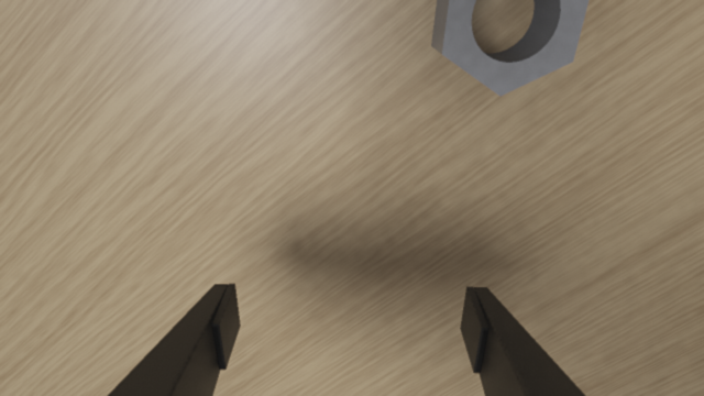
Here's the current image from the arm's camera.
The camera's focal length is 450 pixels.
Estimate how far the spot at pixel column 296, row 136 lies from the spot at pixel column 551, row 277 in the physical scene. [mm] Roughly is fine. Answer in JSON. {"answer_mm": 120}
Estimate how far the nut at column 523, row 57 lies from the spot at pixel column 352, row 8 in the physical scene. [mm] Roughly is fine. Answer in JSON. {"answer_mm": 55}
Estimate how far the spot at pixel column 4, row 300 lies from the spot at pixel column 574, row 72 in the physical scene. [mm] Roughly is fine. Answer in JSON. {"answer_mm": 246}
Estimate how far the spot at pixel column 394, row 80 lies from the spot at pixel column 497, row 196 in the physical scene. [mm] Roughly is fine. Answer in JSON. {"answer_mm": 60}
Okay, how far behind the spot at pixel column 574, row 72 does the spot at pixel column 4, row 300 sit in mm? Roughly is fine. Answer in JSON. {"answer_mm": 42}
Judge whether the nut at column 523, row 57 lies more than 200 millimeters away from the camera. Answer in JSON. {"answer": false}
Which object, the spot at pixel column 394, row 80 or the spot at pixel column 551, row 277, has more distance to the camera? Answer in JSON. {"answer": "spot at pixel column 551, row 277"}
